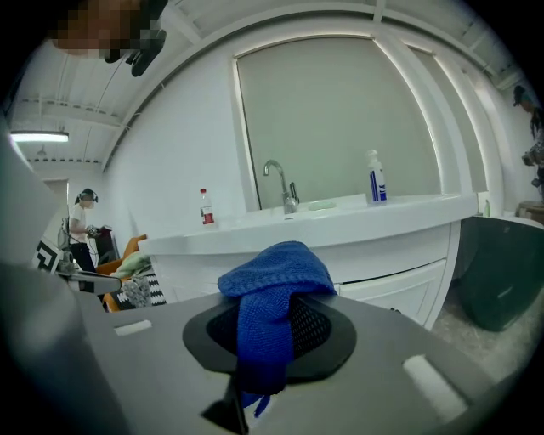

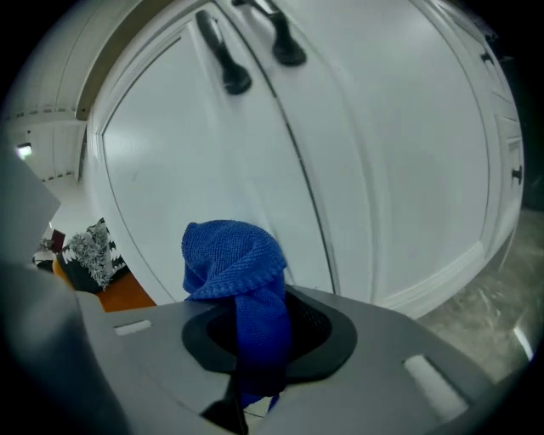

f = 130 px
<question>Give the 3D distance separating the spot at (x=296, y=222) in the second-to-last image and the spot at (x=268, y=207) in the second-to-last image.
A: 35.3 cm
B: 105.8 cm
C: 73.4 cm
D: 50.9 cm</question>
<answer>C</answer>
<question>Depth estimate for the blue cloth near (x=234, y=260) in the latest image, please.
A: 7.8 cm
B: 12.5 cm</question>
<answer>A</answer>
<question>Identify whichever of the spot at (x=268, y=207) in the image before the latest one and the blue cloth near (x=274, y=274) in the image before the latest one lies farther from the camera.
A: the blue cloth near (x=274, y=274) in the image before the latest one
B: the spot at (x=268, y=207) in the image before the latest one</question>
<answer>B</answer>
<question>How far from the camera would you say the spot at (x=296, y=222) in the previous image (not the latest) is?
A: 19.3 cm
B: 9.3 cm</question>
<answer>A</answer>
